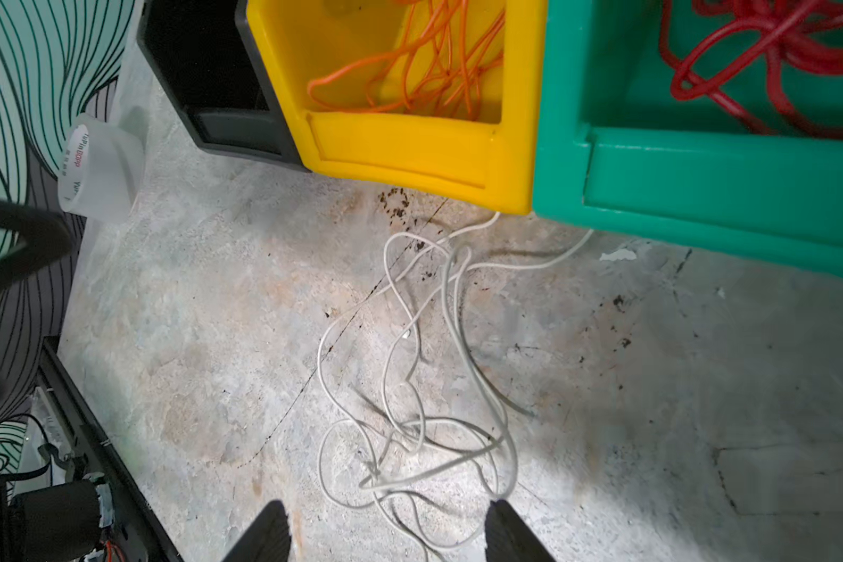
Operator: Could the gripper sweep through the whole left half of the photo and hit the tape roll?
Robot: yes
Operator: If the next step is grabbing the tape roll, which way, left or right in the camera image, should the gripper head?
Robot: left
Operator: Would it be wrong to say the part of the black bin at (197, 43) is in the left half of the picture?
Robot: no
